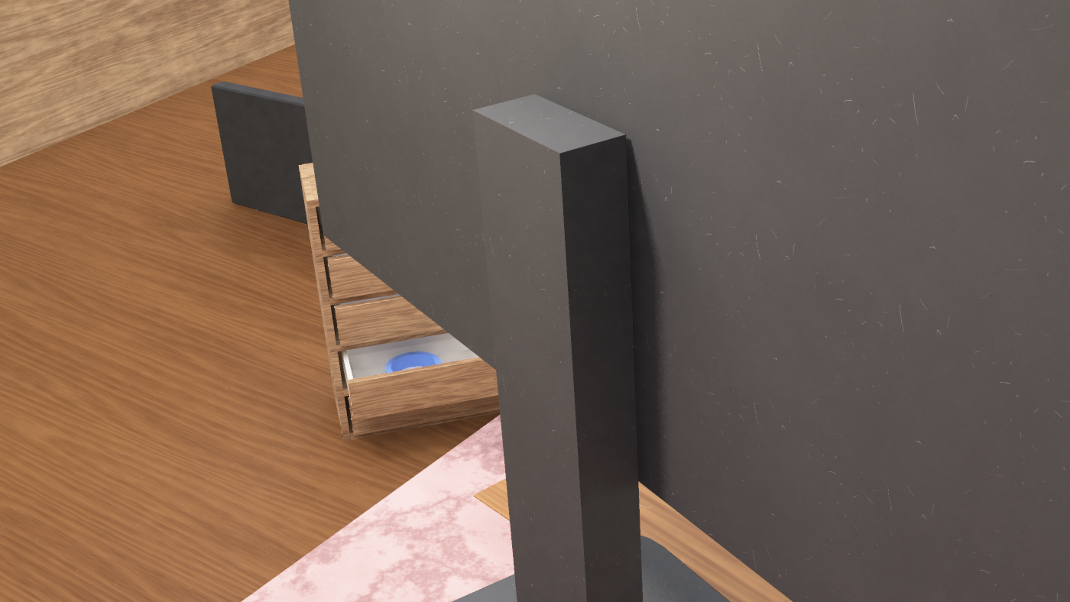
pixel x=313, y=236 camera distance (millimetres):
2160
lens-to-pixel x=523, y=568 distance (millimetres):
536
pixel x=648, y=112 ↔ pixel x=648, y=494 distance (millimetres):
356
